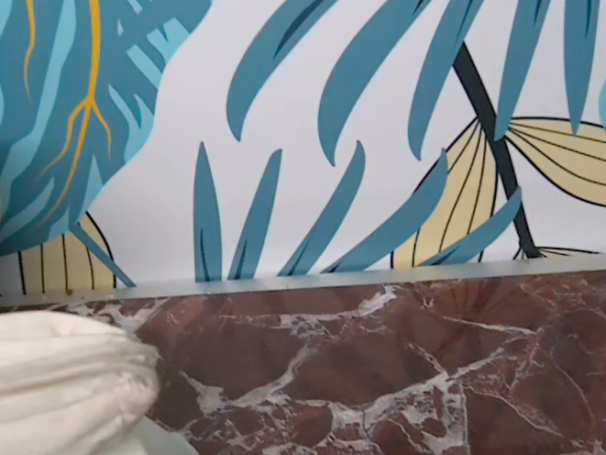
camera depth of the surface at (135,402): 16.8 cm
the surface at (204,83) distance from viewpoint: 42.7 cm
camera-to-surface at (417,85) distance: 43.4 cm
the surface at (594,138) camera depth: 45.9 cm
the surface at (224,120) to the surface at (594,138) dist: 27.0 cm
